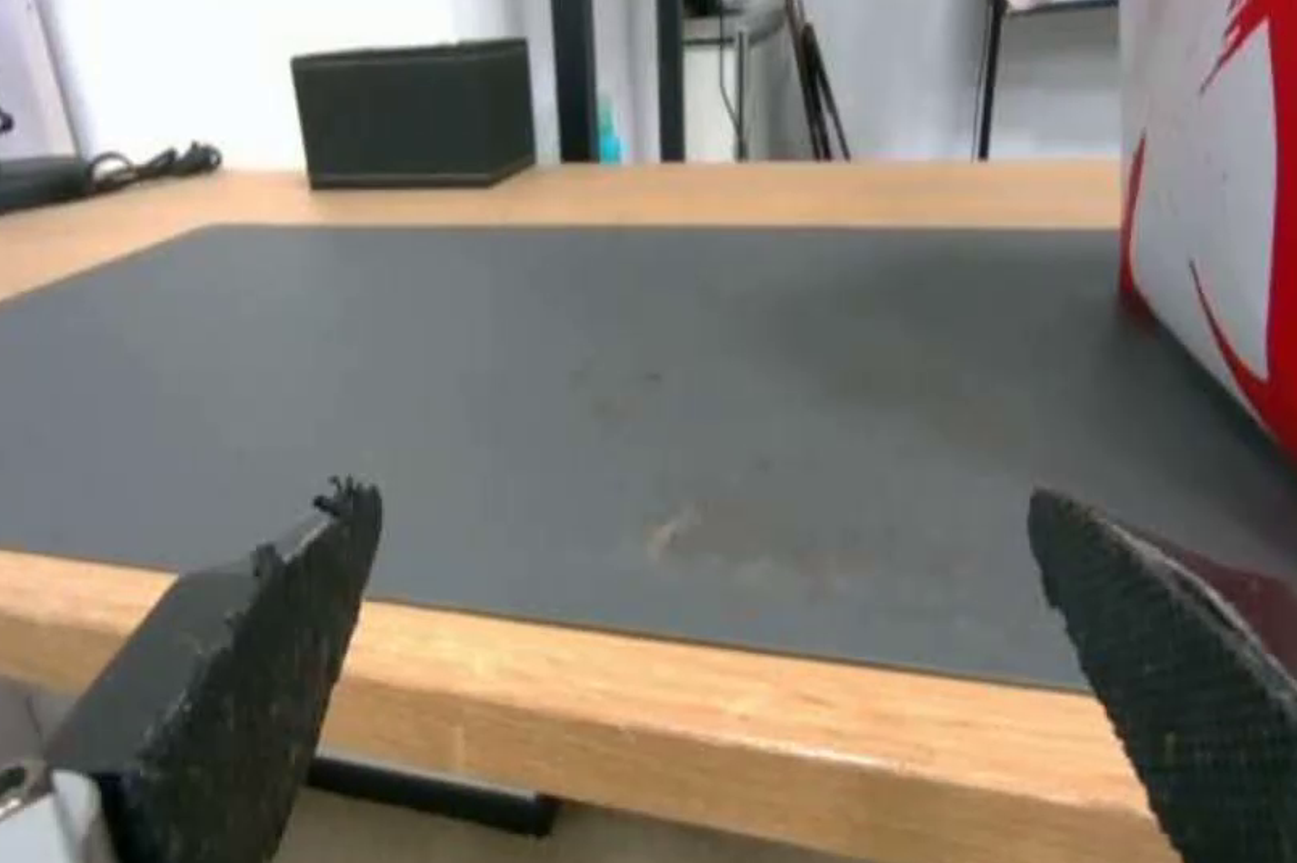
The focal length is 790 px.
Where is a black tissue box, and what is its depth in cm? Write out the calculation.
Position in the image: (435, 115)
Edges: (302, 126), (531, 109)
Size in pixels = √((531 − 302)² + (126 − 109)²) = 230 px
Physical size ≈ 22.1 cm
Depth = focal length × physical size ÷ size in pixels = 790 × 22.1 ÷ 230 = 75.9 cm
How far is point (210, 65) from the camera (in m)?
0.910
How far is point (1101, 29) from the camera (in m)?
2.567
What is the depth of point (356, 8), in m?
0.846
